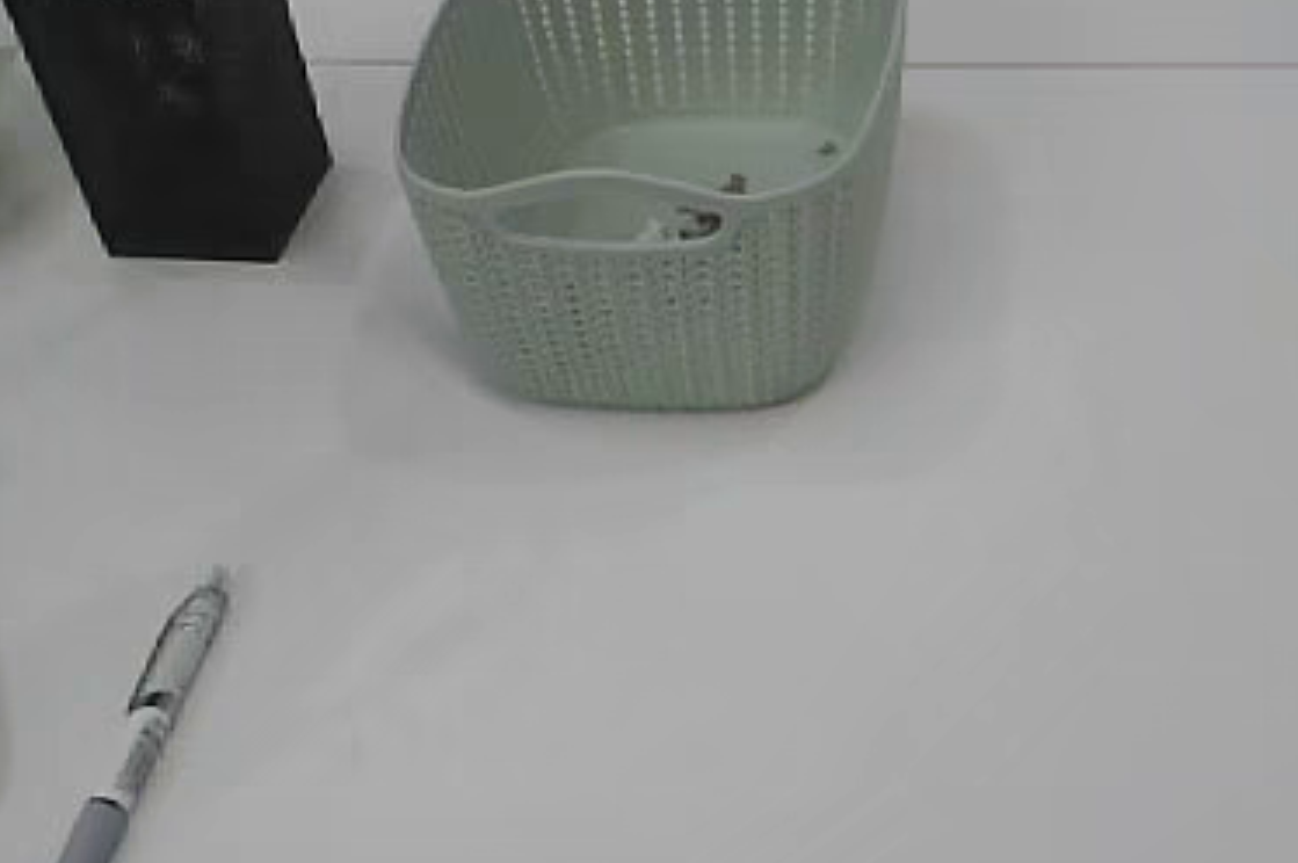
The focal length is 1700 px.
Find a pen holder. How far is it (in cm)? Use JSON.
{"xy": [147, 8], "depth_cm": 58.8}
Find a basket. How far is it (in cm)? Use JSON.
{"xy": [652, 106], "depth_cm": 69.2}
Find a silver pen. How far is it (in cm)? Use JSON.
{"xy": [179, 652], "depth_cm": 51.4}
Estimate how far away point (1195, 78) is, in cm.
68.1
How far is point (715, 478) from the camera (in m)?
0.555
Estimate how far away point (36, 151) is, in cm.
73.0
